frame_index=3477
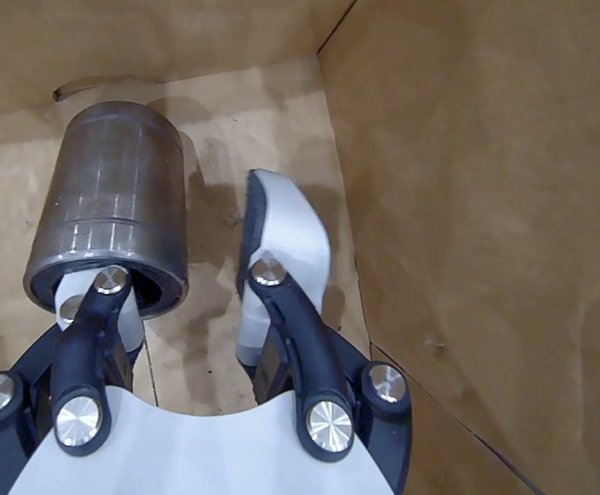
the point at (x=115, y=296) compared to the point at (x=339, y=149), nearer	the point at (x=115, y=296)
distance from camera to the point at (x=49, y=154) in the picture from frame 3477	14.7 centimeters
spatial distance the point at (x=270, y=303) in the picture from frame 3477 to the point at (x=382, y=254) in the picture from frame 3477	9.6 centimeters
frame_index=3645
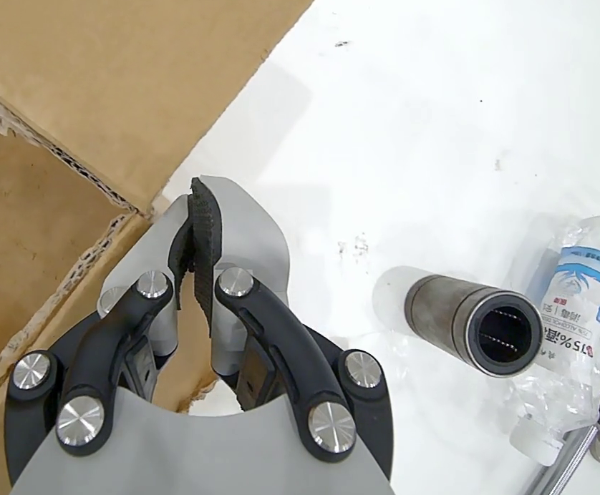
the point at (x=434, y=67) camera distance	30.0 centimeters
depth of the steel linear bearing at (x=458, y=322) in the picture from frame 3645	24.1 centimeters
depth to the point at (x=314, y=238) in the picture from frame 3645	28.9 centimeters
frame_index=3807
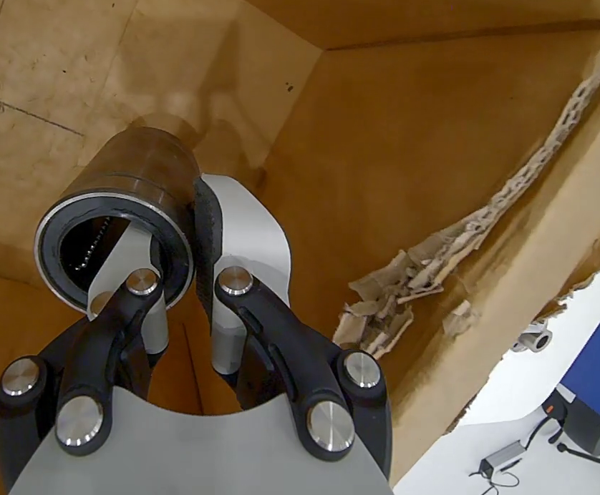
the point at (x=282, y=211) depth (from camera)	20.5 centimeters
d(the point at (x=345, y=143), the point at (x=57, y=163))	16.8 centimeters
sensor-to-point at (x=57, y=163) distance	17.8 centimeters
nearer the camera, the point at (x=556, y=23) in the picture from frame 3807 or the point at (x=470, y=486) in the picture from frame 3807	the point at (x=556, y=23) in the picture from frame 3807
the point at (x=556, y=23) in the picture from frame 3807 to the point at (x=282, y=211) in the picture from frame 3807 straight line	14.3 centimeters
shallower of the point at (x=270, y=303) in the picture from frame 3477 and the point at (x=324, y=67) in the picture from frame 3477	the point at (x=270, y=303) in the picture from frame 3477
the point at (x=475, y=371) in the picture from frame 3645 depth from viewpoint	32.0 centimeters
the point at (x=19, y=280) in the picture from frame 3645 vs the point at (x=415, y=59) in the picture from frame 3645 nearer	the point at (x=19, y=280) in the picture from frame 3645
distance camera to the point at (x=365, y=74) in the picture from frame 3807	17.5 centimeters
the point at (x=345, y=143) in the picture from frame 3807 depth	17.5 centimeters
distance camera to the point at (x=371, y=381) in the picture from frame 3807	7.8 centimeters
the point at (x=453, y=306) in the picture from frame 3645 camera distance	24.9 centimeters
